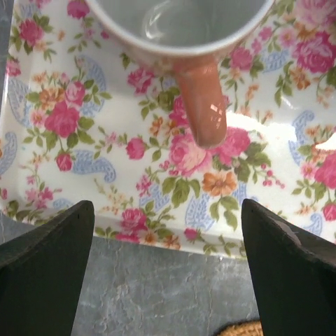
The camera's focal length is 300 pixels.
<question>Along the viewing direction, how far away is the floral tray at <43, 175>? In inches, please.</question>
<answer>8.9</answer>
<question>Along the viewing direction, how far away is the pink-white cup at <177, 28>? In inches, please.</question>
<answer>8.5</answer>
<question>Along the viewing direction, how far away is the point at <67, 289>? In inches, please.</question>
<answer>4.4</answer>
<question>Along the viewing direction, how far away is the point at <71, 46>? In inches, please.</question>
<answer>8.5</answer>
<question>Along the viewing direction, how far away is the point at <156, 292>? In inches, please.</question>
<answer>9.3</answer>
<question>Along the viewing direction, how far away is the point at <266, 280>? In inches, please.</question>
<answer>4.3</answer>
